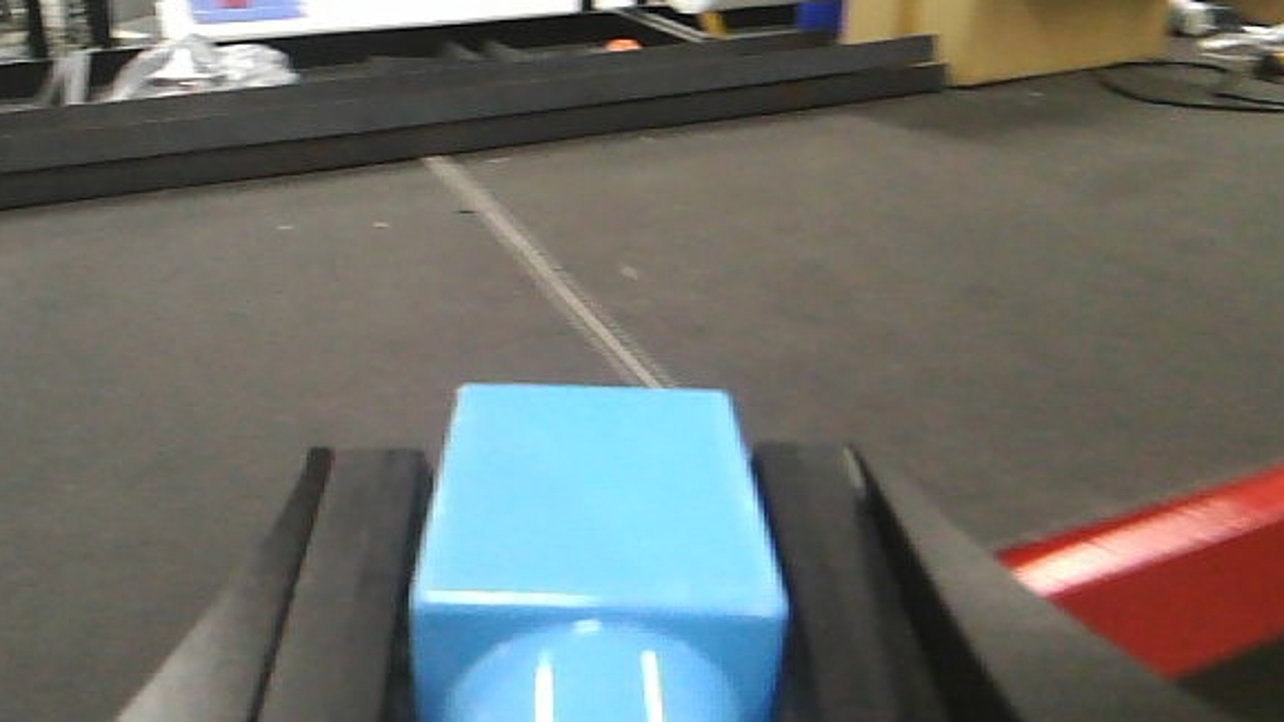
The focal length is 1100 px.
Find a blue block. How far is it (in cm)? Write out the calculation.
Location: (596, 565)
Edge pixels: (412, 590), (787, 590)
Size in the image = 787 − 412 = 375 px
Actual size ≈ 3.0 cm
Distance from the camera = focal length × actual size / size in the image = 1100 × 3.0 / 375 = 8.8 cm
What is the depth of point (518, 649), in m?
0.084
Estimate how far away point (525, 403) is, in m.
0.114
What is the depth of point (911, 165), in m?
1.278
